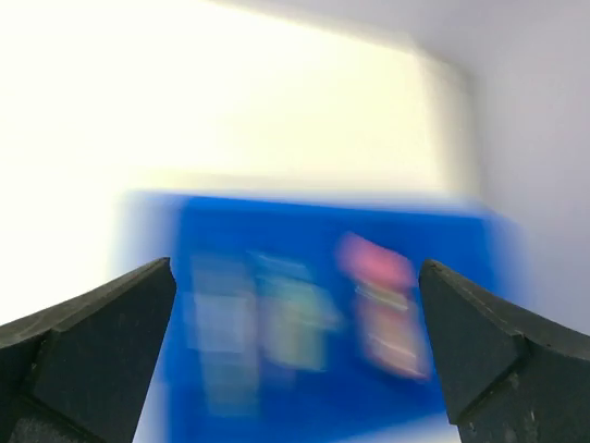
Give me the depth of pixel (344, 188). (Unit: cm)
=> 47.1 cm.
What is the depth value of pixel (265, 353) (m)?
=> 0.392 m.
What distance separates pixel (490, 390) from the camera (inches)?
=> 3.5 in.
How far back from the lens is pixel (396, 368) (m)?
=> 0.394 m.
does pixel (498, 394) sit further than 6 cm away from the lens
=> Yes.
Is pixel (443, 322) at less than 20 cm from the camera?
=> Yes.
